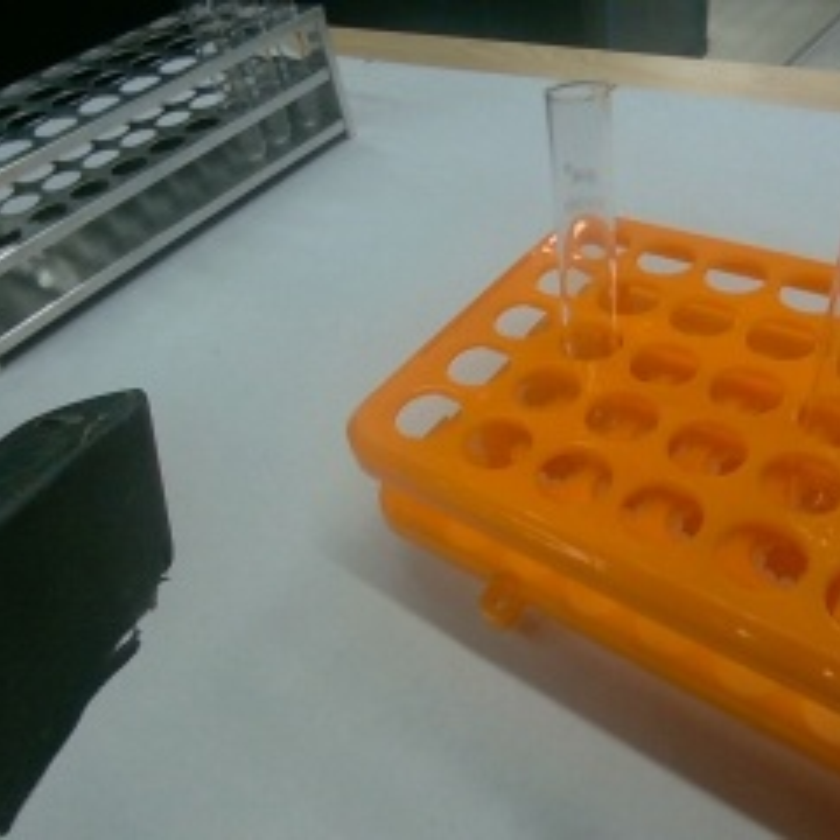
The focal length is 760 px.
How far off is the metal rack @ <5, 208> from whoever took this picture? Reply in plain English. Approximately 325 millimetres.
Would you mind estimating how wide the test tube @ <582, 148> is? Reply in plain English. Roughly 14 millimetres.
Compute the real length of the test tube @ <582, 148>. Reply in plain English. Roughly 70 millimetres at its longest.
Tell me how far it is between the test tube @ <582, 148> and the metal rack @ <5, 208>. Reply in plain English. Close to 273 millimetres.
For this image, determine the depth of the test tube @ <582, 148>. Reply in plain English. Close to 180 millimetres.
